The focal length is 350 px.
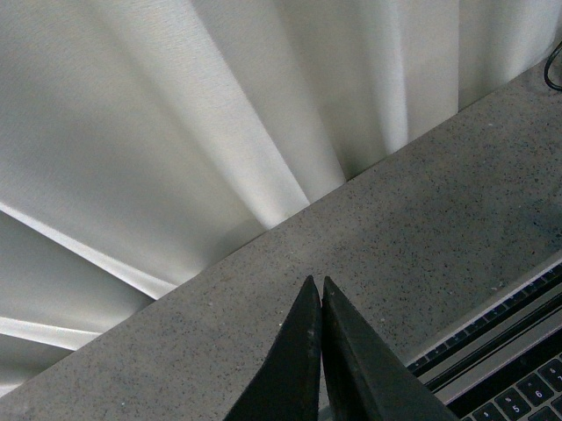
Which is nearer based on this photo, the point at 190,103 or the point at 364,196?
the point at 190,103

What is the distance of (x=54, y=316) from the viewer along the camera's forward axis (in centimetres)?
35.8

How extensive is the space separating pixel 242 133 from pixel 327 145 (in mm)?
103

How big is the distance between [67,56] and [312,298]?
0.860 feet

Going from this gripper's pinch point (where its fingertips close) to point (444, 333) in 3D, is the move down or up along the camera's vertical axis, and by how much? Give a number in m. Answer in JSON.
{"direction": "down", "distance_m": 0.077}

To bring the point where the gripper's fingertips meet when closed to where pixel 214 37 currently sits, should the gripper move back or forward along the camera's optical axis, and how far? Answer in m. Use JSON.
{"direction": "forward", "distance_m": 0.123}

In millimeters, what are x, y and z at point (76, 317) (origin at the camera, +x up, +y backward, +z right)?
(-111, -380, -223)

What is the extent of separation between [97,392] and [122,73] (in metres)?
0.335

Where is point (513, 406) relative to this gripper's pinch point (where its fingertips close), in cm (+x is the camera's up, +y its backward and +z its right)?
(-11.3, -14.3, 15.5)

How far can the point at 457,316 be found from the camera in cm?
29.6

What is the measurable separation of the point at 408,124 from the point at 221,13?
0.818 ft

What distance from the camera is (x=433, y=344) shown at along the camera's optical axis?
11.46 inches

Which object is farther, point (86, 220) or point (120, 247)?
point (120, 247)

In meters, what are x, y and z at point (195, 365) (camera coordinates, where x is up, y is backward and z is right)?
(-0.153, -0.359, -0.088)

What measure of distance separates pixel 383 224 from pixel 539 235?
0.450 ft

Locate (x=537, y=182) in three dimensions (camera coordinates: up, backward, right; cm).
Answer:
(3.3, -33.6, 24.9)

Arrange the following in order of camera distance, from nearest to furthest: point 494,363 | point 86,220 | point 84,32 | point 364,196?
point 84,32, point 494,363, point 86,220, point 364,196

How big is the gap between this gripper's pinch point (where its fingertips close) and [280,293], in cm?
27.7

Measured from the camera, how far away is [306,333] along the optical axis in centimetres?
7.5

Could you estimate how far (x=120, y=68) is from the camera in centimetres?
26.8

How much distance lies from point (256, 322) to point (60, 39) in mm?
291

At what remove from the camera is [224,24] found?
224 mm

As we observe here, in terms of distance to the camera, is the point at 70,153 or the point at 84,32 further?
the point at 70,153

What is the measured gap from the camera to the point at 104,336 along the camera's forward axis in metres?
0.423

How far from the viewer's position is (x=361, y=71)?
34.6cm

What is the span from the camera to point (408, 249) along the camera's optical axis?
1.139 feet

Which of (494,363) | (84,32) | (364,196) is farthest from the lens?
(364,196)
